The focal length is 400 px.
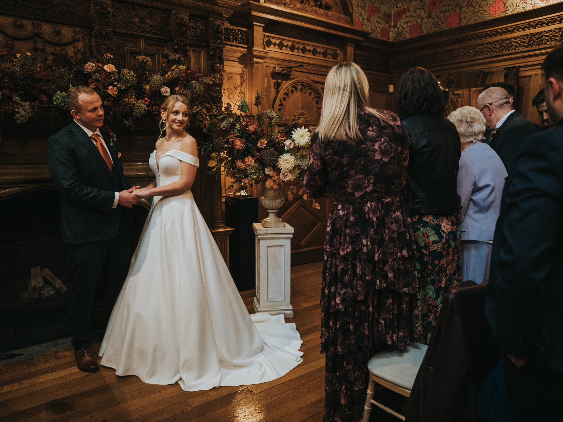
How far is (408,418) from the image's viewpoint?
141 cm

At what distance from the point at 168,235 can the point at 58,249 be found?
4.74ft

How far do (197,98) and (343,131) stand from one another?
2.28 metres

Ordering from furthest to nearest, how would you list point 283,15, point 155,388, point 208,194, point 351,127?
point 283,15 → point 208,194 → point 155,388 → point 351,127

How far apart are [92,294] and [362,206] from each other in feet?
6.96

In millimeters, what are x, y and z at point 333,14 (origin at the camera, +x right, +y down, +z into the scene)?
(725, -2723, 5507)

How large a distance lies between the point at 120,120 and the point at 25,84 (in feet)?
2.35

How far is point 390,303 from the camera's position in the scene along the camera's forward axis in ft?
6.21

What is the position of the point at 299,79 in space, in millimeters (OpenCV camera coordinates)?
(247, -1762, 5324)

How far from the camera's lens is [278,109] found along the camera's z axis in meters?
5.20

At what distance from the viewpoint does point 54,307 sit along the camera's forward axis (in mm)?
3451

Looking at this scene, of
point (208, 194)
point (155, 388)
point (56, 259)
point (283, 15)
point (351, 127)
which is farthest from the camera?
point (283, 15)

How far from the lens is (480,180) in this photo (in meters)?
2.20

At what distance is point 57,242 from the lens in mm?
3484

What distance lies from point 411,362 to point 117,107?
114 inches

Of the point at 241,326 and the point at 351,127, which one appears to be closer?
the point at 351,127

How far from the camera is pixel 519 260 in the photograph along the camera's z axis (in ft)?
3.36

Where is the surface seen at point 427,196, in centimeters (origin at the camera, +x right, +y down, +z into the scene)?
(75, -7, 203)

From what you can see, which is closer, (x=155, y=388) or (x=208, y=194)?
(x=155, y=388)

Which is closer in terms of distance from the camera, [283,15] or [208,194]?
[208,194]

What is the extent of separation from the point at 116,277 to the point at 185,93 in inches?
66.6

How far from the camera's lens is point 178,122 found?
9.28 ft

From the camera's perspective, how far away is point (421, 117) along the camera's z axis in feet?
6.69
